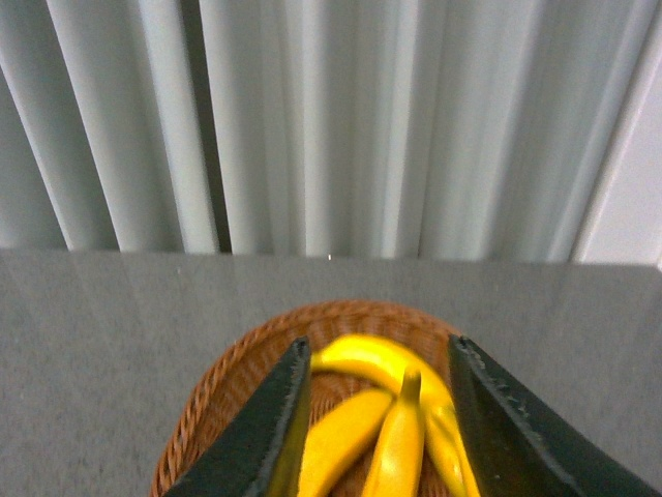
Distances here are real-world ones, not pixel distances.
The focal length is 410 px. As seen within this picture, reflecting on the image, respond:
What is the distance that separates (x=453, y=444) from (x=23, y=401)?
38.8cm

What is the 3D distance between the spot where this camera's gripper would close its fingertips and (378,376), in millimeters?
286

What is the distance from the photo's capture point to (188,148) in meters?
0.55

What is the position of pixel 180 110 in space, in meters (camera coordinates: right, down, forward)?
(-0.191, -0.181, 0.517)

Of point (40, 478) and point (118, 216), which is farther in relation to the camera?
point (118, 216)

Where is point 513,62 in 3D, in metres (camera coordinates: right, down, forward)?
(0.217, -0.227, 0.486)

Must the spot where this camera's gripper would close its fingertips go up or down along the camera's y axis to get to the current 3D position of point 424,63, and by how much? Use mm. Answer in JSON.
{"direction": "up", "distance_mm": 250}

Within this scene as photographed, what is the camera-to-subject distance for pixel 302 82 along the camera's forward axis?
0.51 meters

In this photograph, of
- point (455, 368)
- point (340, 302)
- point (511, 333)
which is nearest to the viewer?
point (455, 368)

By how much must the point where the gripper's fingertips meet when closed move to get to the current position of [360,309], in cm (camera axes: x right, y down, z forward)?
(2.0, 3.2, 30.1)

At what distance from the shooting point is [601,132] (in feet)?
1.72

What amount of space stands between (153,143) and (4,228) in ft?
0.88

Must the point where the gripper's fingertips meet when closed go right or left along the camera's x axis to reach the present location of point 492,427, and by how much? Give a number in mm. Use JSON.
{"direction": "right", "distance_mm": 23}

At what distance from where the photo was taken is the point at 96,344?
449 mm

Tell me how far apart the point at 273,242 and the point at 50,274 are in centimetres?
31.6

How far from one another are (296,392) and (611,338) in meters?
0.52

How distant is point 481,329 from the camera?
0.48 metres

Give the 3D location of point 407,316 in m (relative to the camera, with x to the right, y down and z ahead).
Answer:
(0.072, 0.060, 0.394)

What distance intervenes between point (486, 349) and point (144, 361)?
0.37 m

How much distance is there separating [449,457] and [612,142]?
0.46m

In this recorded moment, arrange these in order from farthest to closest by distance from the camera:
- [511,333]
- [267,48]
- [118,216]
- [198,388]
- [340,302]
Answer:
1. [118,216]
2. [267,48]
3. [511,333]
4. [340,302]
5. [198,388]

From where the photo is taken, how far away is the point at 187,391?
39.4 centimetres

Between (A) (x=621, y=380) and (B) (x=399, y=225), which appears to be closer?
(A) (x=621, y=380)

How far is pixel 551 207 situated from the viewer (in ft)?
1.95

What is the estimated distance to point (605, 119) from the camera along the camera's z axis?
1.686ft

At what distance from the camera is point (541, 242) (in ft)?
2.05

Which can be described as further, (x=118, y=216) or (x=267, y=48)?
(x=118, y=216)
